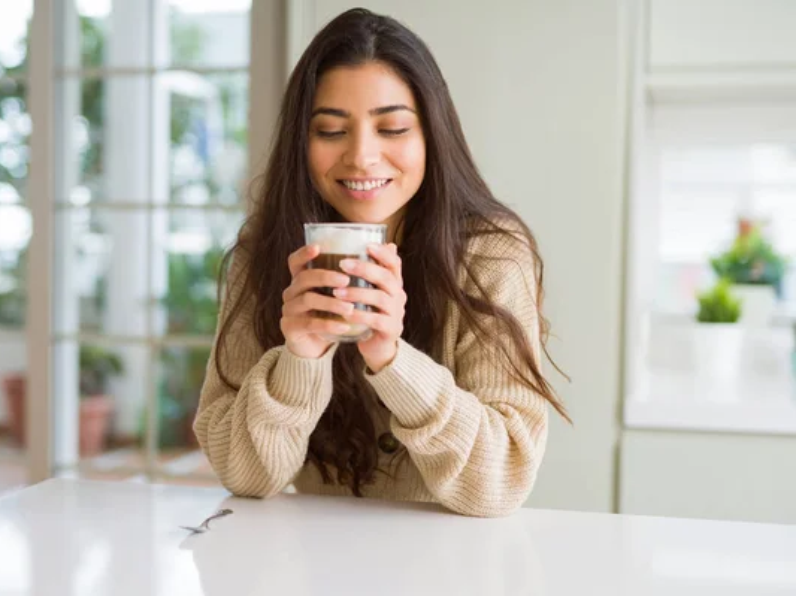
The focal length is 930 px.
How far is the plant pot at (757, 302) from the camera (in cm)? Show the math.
Endpoints: (733, 291), (775, 291)
Actual size ≈ 11.5 cm
Apparent size = 775 - 733 = 42 px
Depth = focal length * actual size / apparent size = 930 * 11.5 / 42 = 254.6 cm
